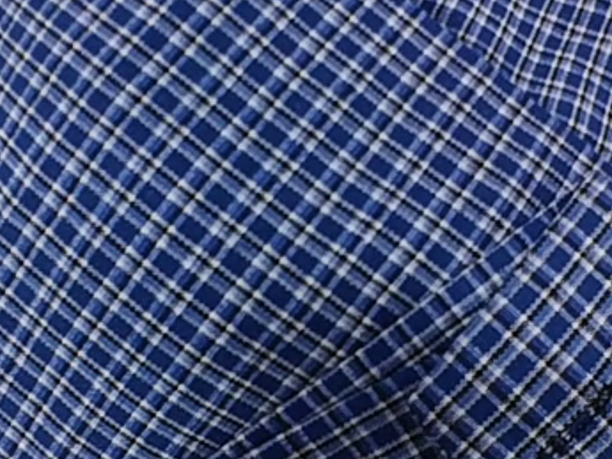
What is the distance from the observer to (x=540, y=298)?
0.098m

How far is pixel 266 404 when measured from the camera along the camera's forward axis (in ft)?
0.339

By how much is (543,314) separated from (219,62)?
0.233 ft

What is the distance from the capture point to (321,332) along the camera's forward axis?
0.335ft

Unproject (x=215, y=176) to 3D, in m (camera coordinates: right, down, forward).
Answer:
(-0.015, -0.009, 0.102)

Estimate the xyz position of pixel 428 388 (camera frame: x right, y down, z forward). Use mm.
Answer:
(21, 27, 99)

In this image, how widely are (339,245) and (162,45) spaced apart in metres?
0.047

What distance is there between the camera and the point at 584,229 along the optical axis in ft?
0.330

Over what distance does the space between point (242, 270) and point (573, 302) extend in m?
0.057

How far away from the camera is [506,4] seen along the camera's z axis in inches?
4.84

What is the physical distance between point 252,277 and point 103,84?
0.043 meters

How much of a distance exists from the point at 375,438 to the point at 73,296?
5.8cm

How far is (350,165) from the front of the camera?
10.3cm

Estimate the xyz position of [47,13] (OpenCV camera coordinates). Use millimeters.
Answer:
(-50, -41, 105)

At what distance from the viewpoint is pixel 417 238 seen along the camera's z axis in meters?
0.102

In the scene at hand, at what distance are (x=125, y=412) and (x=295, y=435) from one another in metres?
0.031

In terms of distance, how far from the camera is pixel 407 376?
0.100 meters

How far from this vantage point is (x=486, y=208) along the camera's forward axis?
0.340 feet
